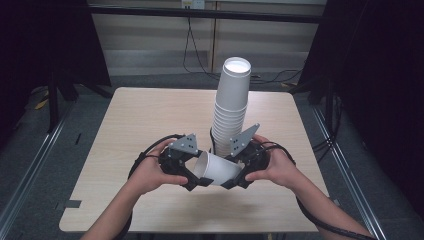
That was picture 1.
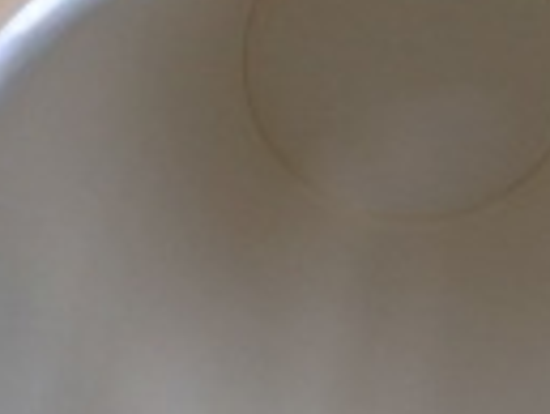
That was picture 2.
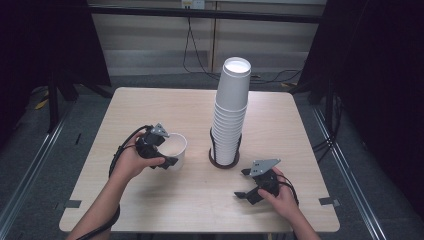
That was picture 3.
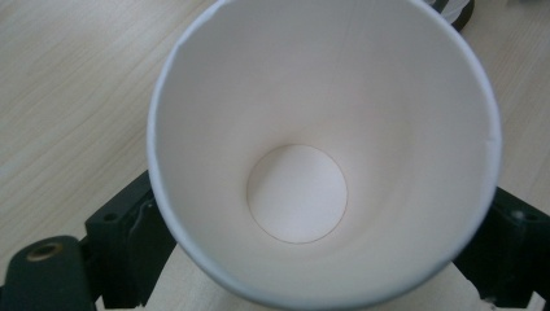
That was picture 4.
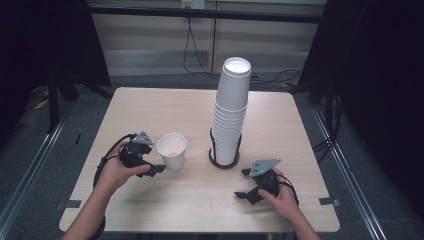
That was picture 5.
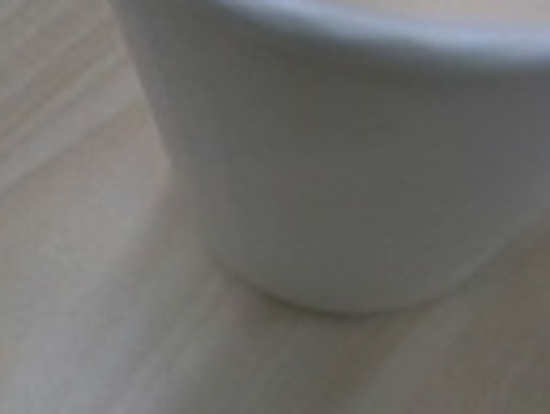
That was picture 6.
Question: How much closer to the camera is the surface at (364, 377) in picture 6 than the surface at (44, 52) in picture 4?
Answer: 4.4 cm

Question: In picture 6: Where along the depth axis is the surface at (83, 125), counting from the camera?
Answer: 18.3 cm

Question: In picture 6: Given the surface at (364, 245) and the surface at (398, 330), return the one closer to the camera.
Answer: the surface at (364, 245)

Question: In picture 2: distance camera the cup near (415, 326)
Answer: 13.3 cm

